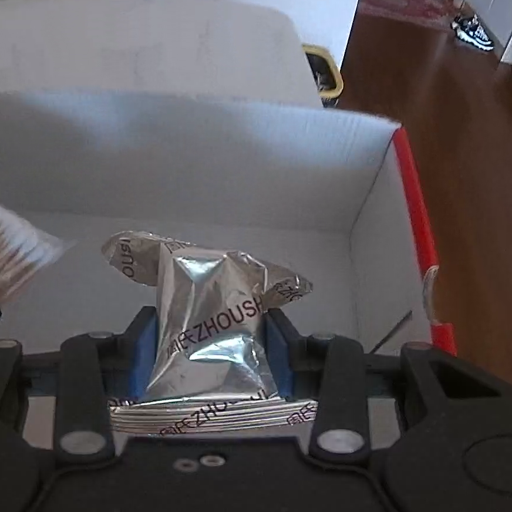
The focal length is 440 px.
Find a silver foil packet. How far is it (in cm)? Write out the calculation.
Location: (215, 296)
Endpoints: (180, 401), (211, 249)
Apparent size = √((211 - 180)² + (401 - 249)²) = 155 px
Physical size ≈ 4.5 cm
Depth = focal length · physical size / apparent size = 440 · 4.5 / 155 = 12.8 cm
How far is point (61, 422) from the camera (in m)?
0.061
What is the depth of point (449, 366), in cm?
7.7
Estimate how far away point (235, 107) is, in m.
0.227
